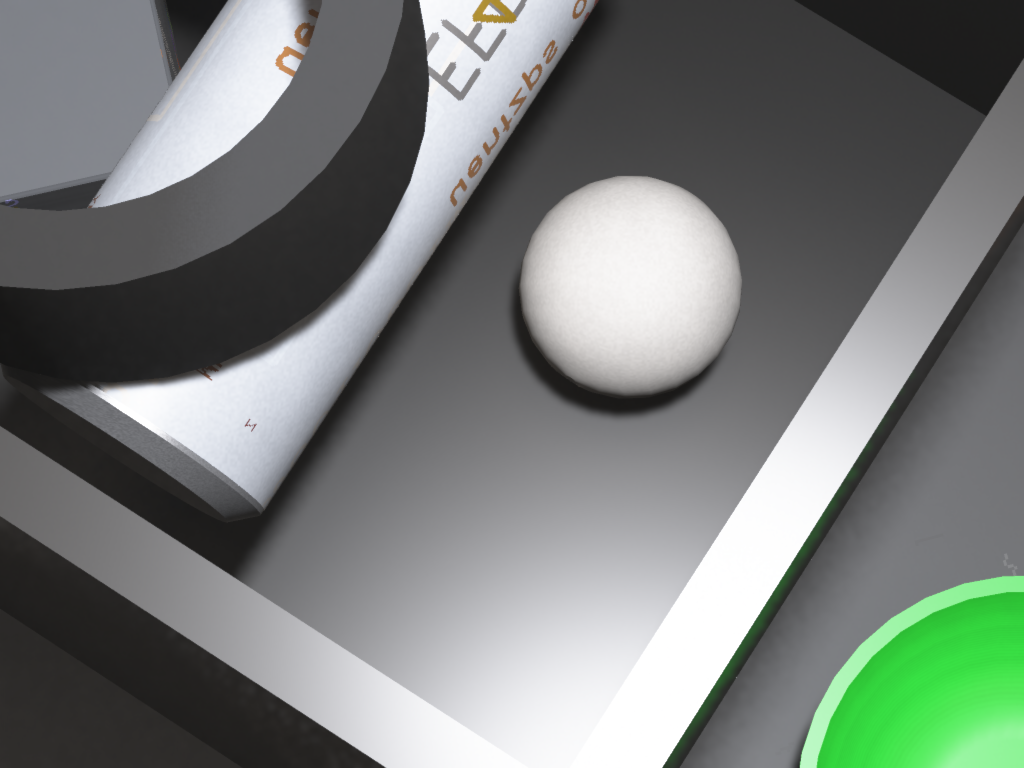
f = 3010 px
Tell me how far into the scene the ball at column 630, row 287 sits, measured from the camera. Approx. 55.9 cm
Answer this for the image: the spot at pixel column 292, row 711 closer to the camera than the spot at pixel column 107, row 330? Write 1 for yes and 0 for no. 1
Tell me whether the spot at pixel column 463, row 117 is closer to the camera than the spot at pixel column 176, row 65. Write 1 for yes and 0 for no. 1
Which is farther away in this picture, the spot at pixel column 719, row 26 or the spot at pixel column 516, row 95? The spot at pixel column 719, row 26
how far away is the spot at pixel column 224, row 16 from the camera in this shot Approx. 50.8 cm
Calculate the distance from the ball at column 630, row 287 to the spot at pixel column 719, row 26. Approx. 8.1 cm
